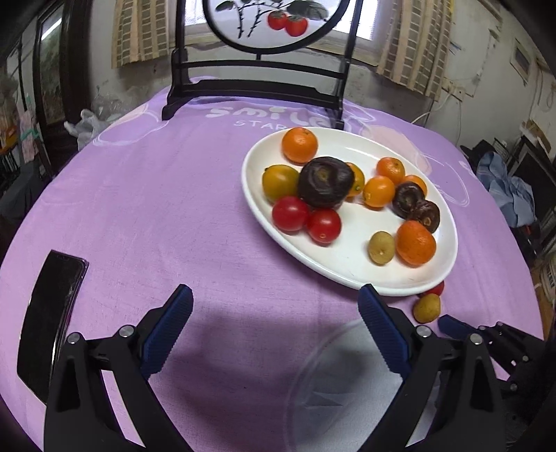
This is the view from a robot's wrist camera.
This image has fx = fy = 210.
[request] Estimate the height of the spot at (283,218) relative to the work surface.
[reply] approximately 2.8cm
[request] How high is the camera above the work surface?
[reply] approximately 15.4cm
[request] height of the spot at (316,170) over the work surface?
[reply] approximately 5.7cm
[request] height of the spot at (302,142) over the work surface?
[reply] approximately 3.4cm
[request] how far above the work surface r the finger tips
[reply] approximately 3.1cm
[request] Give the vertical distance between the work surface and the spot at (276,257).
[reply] approximately 0.0cm
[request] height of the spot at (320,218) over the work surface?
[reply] approximately 3.1cm
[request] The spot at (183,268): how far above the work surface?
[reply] approximately 0.0cm
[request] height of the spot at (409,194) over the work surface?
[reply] approximately 3.5cm
